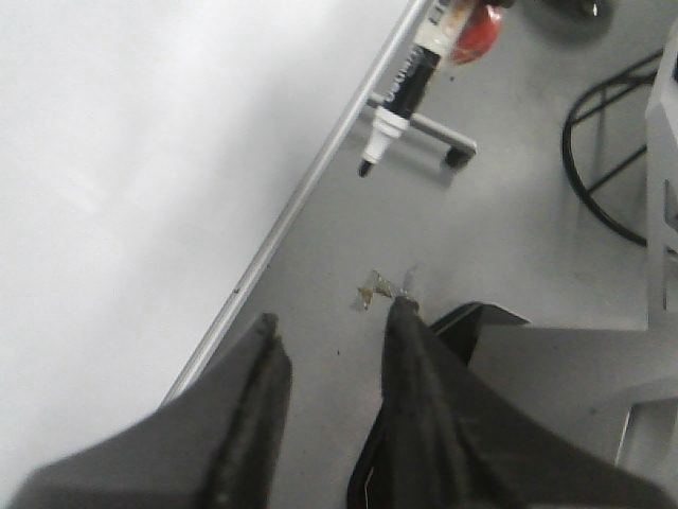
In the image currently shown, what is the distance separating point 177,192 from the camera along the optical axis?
363 mm

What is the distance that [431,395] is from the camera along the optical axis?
0.087 meters

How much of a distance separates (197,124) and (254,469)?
0.307m

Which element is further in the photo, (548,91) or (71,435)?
(548,91)

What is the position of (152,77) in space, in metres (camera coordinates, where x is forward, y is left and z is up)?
(0.331, 0.119, 0.097)

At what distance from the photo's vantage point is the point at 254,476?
9.0 centimetres

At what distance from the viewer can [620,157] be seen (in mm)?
1321

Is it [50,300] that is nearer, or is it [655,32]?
[50,300]

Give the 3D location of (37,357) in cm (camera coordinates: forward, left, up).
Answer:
(31.6, 18.2, -7.6)

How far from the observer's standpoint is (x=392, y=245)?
46.79 inches

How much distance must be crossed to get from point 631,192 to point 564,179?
0.556ft

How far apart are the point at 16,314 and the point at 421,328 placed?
0.914ft

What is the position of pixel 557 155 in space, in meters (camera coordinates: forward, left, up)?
(1.310, -0.546, 0.189)

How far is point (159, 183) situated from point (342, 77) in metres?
0.194

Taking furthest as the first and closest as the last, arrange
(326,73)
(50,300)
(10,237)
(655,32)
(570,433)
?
1. (655,32)
2. (570,433)
3. (326,73)
4. (50,300)
5. (10,237)

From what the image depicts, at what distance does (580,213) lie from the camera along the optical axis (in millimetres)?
1255

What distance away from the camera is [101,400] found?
35.7cm

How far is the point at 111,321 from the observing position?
349 mm

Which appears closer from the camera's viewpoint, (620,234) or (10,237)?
(10,237)

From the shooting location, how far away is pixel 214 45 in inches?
14.06

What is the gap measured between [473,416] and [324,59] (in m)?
0.398

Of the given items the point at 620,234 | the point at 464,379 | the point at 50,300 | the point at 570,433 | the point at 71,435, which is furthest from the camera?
the point at 620,234

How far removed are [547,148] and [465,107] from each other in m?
0.229
